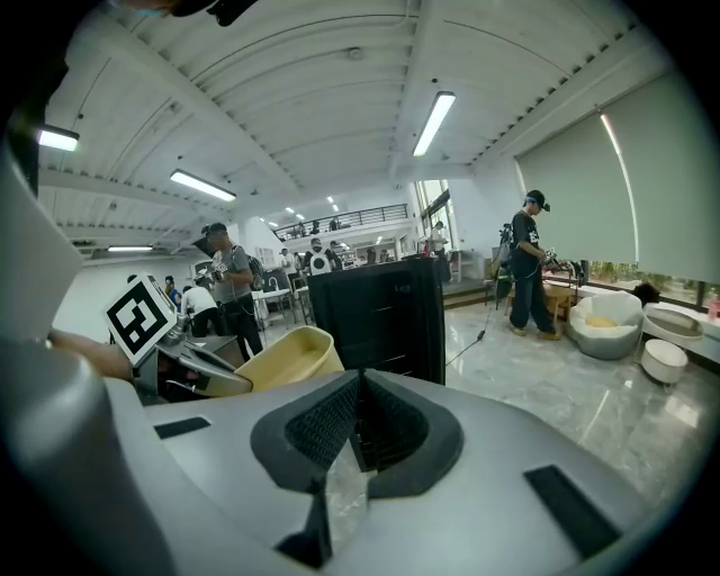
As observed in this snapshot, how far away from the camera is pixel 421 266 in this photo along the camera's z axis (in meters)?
0.522

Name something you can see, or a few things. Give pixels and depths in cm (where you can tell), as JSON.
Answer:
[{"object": "fridge", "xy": [383, 311]}, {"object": "container", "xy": [286, 361], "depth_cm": 22.7}]

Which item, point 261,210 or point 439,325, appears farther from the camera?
point 261,210

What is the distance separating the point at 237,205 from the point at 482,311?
513.9cm

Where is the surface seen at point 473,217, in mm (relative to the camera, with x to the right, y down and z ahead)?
(2573, -1598, 3369)

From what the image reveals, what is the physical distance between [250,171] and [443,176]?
3.693 m

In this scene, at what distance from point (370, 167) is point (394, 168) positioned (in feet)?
1.495

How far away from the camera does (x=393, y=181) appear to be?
3148 mm

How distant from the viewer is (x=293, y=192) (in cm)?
301.1

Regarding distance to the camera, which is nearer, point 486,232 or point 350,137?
point 350,137

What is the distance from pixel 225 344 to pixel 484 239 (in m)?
4.441

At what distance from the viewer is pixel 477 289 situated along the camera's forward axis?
3010 mm

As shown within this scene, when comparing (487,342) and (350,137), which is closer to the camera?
(487,342)

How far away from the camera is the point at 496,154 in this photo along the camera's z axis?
2162mm

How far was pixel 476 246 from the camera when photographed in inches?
136.16

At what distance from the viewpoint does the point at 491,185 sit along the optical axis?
259.7 centimetres

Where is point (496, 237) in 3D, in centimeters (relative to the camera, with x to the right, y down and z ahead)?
(270.0, -97.7, 281.5)

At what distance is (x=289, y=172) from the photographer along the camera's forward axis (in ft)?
8.189
